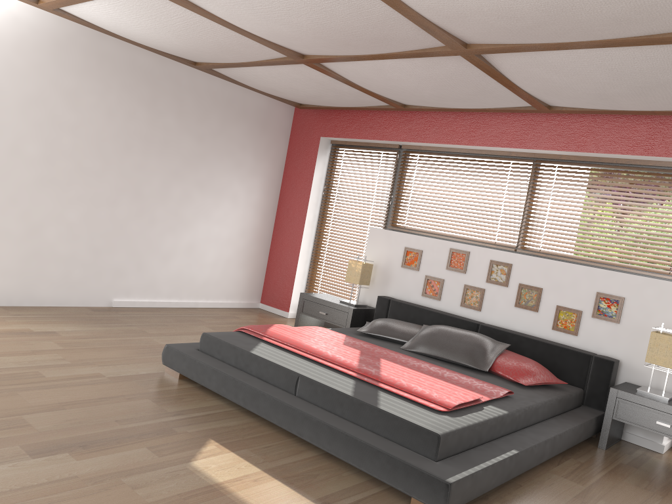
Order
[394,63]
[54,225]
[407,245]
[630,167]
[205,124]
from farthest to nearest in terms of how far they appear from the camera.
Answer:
1. [205,124]
2. [407,245]
3. [54,225]
4. [630,167]
5. [394,63]

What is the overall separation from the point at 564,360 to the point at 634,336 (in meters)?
0.52

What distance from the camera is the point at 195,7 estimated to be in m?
3.69

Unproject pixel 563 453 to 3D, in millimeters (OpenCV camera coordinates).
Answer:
(1451, 1283, 3713)

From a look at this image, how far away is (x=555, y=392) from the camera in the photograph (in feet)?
13.1

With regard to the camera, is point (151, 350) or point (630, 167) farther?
point (630, 167)

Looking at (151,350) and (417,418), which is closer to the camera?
(417,418)

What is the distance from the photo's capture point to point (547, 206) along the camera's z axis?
16.6 feet

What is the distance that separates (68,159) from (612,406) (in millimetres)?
4696

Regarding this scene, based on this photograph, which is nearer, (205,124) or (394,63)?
(394,63)

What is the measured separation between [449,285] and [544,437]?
6.85 ft

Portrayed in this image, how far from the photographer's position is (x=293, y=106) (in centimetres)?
687

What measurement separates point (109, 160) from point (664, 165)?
183 inches

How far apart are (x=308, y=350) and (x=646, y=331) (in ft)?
8.14

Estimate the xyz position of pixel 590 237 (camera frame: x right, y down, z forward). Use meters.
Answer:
(2.09, -0.12, 4.79)

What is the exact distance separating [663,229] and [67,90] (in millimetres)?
4946

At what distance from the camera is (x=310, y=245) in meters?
6.77

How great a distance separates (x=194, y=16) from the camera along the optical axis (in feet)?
12.7

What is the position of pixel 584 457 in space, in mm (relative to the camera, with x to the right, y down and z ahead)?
(1584, 1308, 3711)

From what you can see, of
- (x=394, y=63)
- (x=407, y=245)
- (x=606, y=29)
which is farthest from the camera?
(x=407, y=245)

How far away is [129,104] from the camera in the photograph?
5358 mm

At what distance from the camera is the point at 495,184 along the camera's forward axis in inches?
211

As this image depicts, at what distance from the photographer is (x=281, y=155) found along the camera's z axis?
270 inches
